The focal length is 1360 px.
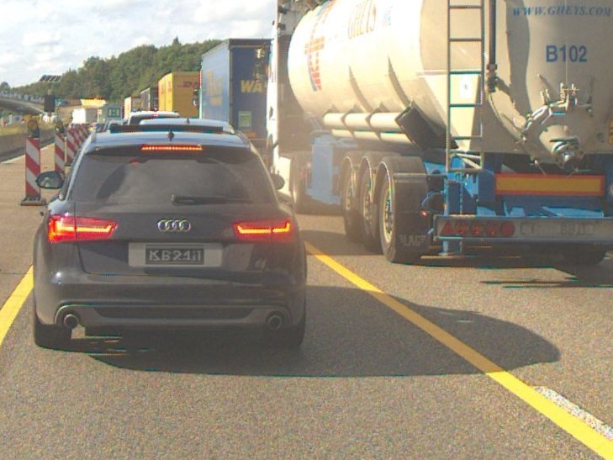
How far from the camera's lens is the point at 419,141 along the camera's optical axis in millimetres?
15116

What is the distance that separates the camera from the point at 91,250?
8413 mm

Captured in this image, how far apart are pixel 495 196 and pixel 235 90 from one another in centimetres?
2907

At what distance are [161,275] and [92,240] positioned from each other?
1.58ft

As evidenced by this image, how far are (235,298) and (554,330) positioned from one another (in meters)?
3.21

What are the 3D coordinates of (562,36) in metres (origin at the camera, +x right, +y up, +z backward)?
(2.42, 1.75, -13.07)

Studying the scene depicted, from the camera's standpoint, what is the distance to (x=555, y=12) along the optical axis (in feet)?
42.5

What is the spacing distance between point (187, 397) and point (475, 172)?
6.47 m

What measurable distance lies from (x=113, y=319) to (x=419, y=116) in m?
7.12

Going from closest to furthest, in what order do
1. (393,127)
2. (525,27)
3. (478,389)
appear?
(478,389) → (525,27) → (393,127)

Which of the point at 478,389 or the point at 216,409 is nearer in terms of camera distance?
the point at 216,409

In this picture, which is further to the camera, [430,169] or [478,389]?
[430,169]

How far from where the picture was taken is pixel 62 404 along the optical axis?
7597mm

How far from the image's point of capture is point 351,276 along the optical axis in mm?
13991

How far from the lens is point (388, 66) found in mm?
15708

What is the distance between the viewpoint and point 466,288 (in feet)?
43.5

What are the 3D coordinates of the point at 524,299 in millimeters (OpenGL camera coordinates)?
(2068, -624, -13315)

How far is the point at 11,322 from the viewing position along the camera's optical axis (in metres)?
10.3

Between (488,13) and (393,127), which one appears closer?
(488,13)

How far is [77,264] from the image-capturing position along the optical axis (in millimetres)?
8395

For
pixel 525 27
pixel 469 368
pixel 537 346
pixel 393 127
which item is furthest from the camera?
pixel 393 127

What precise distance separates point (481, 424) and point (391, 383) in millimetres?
1029

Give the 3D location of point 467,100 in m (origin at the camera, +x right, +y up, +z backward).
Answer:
(1.58, 1.22, -13.54)
